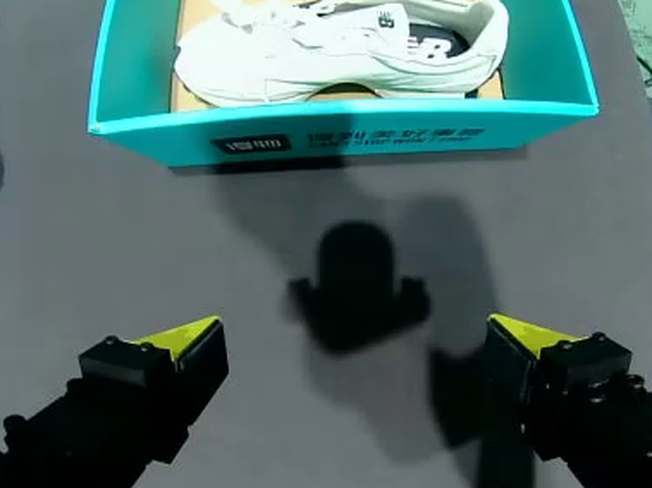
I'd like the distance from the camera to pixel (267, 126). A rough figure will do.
22 centimetres
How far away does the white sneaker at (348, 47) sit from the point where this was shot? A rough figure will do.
23 centimetres
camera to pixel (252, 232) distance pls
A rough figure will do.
34 centimetres
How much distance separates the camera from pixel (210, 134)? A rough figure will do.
23 centimetres
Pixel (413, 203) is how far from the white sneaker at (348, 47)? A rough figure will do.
17 centimetres
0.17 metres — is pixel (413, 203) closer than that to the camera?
Nope
